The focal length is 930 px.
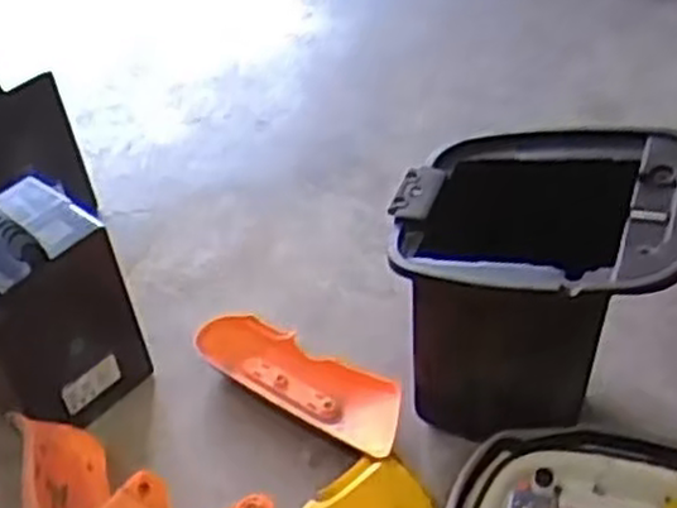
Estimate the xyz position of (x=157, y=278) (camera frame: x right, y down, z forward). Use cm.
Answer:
(-27.3, 3.7, 139.2)

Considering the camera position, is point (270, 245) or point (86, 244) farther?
point (270, 245)

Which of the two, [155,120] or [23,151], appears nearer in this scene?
[23,151]

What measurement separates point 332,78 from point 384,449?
862 millimetres

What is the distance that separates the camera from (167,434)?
114.7cm

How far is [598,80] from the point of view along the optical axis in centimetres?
163.9

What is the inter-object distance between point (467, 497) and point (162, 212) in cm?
77.4

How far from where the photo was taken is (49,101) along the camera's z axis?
1.387 m

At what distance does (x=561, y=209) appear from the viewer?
951 millimetres

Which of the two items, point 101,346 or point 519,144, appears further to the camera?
point 101,346

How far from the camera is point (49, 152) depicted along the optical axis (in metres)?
1.400

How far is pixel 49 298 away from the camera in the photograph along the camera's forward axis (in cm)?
107.6

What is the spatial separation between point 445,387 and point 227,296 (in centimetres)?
42.0

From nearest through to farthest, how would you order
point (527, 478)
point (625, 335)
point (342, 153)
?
1. point (527, 478)
2. point (625, 335)
3. point (342, 153)

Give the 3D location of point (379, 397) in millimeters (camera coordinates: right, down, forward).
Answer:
(50, 173, 1124)

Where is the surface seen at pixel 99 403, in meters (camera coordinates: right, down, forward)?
(-0.304, 0.190, 1.175)

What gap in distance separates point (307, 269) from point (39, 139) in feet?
1.454

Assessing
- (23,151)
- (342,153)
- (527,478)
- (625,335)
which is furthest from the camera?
(342,153)

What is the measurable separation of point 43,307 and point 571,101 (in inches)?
39.38

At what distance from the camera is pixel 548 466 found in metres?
0.991

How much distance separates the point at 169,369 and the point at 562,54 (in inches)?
36.90

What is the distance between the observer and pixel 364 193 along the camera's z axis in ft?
4.870

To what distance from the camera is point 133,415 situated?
1175 mm
